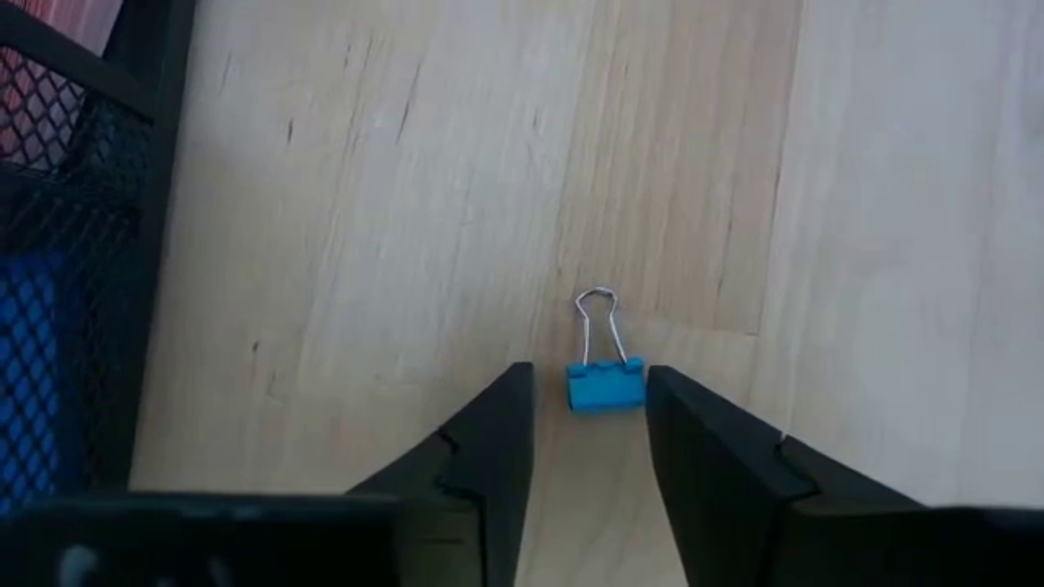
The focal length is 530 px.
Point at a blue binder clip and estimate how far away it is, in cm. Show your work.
Pixel: (607, 382)
Endpoints: (594, 287), (608, 410)
Size in pixels = √((608 − 594)² + (410 − 287)²) = 124 px
True size ≈ 2.5 cm
Distance from the camera = focal length × true size ÷ size in pixels = 530 × 2.5 ÷ 124 = 10.7 cm
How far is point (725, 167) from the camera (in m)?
0.110
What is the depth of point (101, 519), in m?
0.035
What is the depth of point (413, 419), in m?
0.106
